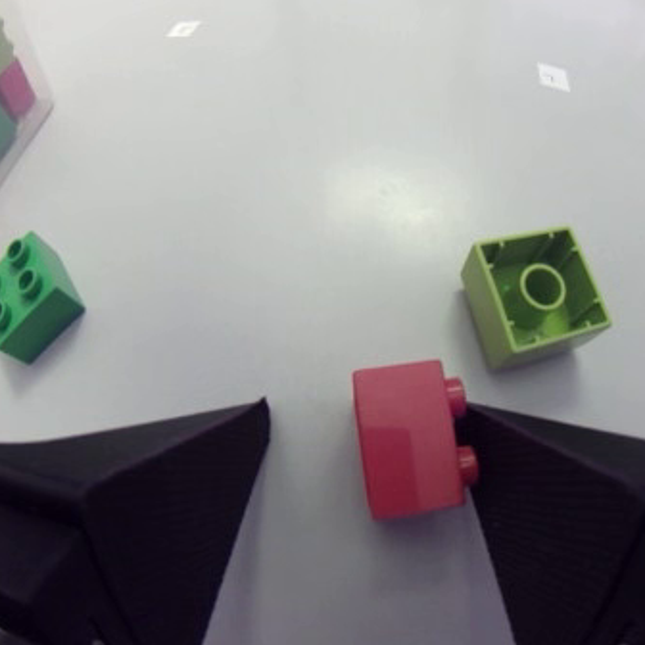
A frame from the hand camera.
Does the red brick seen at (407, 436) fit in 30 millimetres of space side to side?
Yes.
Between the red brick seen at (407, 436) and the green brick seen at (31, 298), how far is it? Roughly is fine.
119 millimetres.
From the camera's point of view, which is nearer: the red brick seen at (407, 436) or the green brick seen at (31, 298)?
The red brick.
